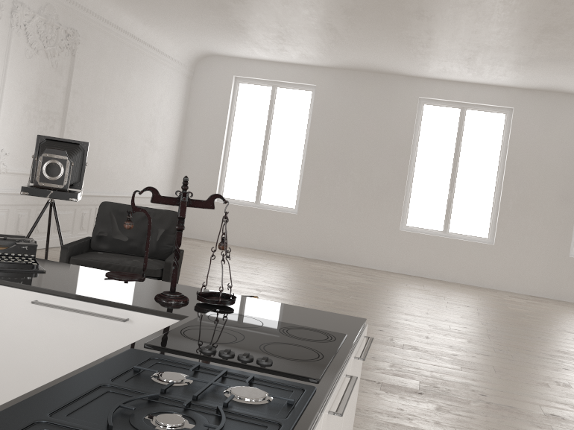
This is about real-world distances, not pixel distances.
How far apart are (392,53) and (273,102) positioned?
3.29 m

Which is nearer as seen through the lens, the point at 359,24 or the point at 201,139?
the point at 359,24

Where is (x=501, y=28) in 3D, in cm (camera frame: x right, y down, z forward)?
(281, -244, 849)

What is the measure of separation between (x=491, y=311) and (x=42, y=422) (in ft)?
29.8

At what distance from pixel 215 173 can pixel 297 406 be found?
1220cm

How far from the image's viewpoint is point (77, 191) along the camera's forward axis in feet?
21.6

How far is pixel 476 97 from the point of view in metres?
12.5

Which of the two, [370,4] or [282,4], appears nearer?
[370,4]

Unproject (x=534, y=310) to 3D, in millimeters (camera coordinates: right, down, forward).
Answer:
(3879, 1489, 10362)

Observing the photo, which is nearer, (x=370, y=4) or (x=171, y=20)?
(x=370, y=4)

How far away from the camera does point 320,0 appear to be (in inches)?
331

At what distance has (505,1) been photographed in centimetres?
736

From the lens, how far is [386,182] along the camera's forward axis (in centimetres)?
1285

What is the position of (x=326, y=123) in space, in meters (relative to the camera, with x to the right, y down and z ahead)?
(0.80, -1.83, 13.08)

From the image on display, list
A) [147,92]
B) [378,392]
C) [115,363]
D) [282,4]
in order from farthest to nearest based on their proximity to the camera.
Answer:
1. [147,92]
2. [282,4]
3. [378,392]
4. [115,363]

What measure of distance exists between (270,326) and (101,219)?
14.9ft

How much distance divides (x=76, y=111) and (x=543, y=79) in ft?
25.2

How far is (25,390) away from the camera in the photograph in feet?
8.11

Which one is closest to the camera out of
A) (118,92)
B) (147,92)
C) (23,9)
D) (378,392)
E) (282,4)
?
(378,392)

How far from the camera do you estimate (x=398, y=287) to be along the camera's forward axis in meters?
10.7

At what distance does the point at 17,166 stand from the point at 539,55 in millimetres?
7471

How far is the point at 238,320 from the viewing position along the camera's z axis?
235 centimetres

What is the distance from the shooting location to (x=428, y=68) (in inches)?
459
